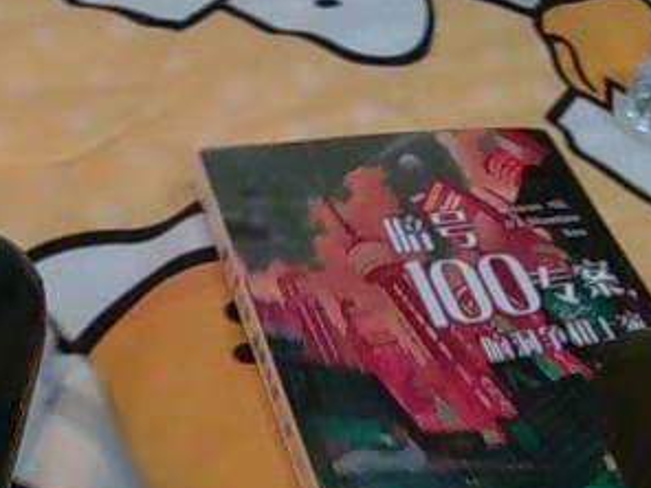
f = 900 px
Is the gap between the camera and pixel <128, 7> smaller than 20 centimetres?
no
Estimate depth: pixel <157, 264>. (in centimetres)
~26.3 centimetres
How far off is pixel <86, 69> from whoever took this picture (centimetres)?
~31.5 centimetres
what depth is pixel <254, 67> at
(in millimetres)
~339 millimetres
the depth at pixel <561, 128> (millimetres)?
~365 millimetres
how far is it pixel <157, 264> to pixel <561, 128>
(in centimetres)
~18.3 centimetres
